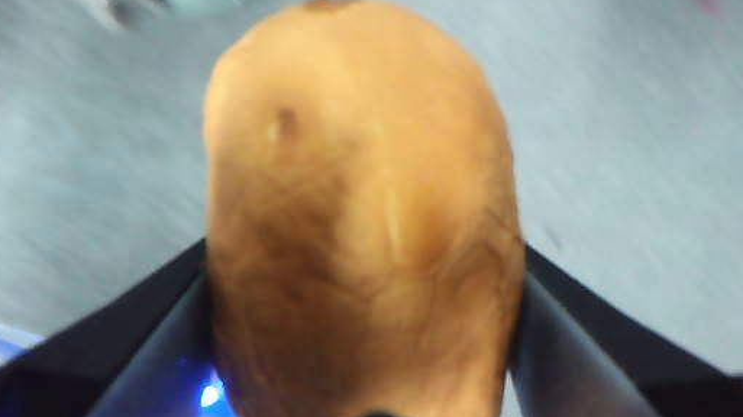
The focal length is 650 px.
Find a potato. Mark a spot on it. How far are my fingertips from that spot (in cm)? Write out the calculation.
Where the fingertips would meet: at (371, 247), depth ~ 13.4 cm
Potato: at (365, 239), depth ~ 8.3 cm
Ahead = object depth - fingertip depth = 8.3 - 13.4 = -5.1 cm
Right of the fingertips ~ -0.1 cm
Down from the fingertips ~ -1.1 cm
Distance = sqrt(ahead**2 + right**2 + down**2) = sqrt((-5.1)**2 + (-0.1)**2 + (-1.1)**2) = 5.2 cm
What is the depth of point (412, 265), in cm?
8.4
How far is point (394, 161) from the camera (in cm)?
8.4
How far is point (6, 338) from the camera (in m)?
0.429
